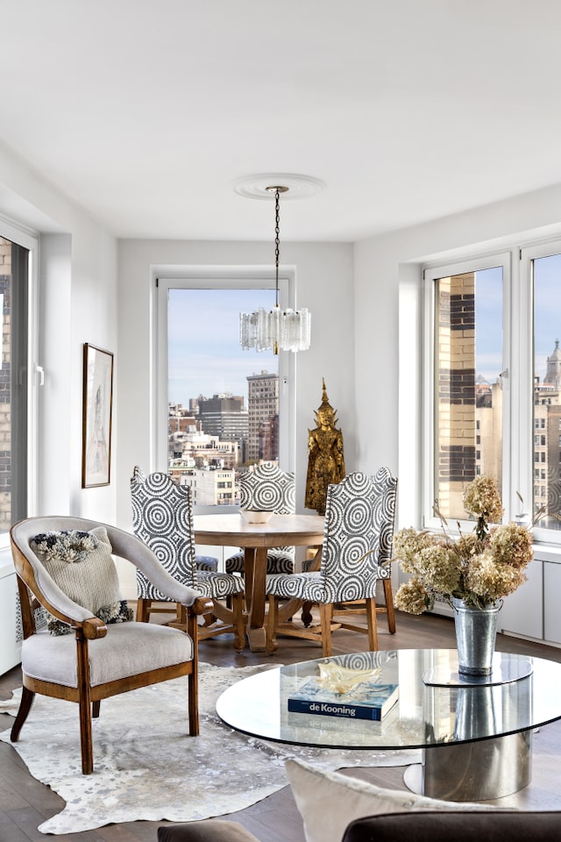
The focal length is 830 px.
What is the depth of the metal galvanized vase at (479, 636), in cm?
279.9
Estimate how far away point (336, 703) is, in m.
2.44
